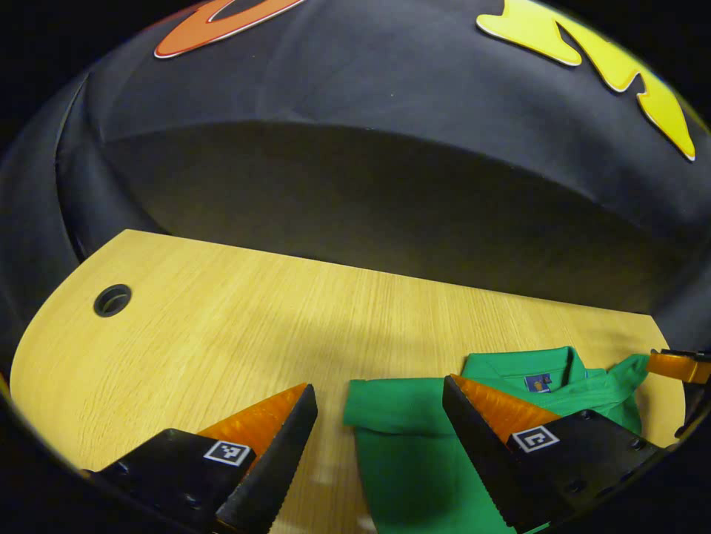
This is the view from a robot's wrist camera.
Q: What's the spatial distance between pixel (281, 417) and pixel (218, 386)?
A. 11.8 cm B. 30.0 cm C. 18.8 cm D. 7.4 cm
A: A
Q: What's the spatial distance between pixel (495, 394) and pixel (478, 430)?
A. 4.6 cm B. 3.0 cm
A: B
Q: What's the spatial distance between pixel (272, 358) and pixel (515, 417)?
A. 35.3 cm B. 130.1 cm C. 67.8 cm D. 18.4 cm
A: D
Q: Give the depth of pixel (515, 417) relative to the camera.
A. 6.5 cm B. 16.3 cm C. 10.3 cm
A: A
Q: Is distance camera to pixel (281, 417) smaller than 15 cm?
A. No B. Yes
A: B
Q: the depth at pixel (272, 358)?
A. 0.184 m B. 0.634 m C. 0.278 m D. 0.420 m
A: A
